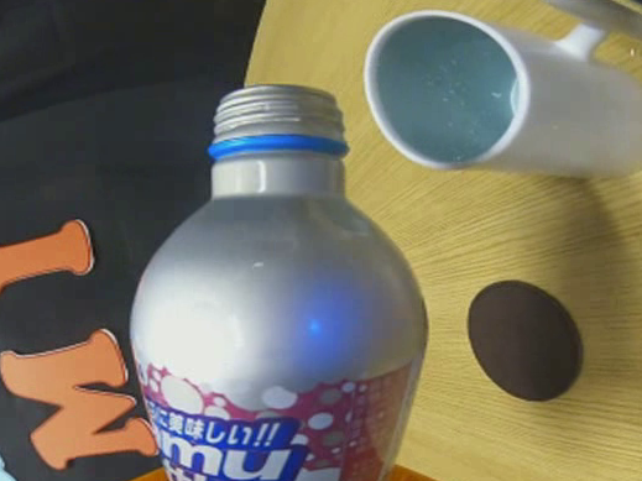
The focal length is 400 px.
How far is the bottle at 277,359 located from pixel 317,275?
1.7 cm
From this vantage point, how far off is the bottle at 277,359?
6.0 cm
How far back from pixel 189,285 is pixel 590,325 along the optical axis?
9.3 cm
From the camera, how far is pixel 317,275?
6.6 cm
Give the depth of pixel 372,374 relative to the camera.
6.7 cm
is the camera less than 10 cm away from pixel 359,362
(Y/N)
Y
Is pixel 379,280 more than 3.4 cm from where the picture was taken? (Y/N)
Y
